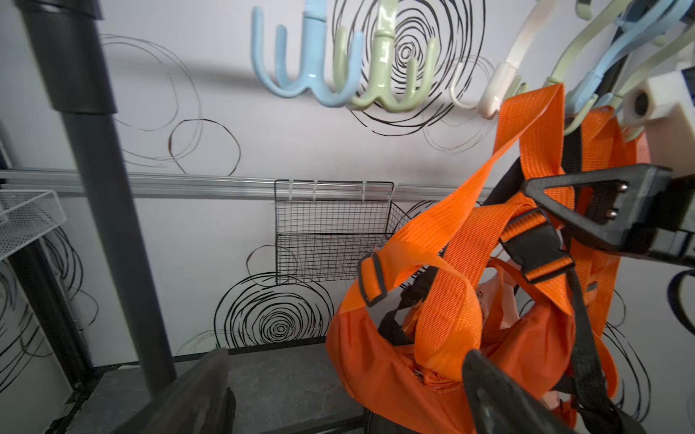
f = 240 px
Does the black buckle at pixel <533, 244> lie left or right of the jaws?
right

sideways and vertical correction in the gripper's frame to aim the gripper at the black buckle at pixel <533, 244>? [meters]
0.17 to the right, 0.03 down

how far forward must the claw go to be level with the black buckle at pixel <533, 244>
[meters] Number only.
0.12

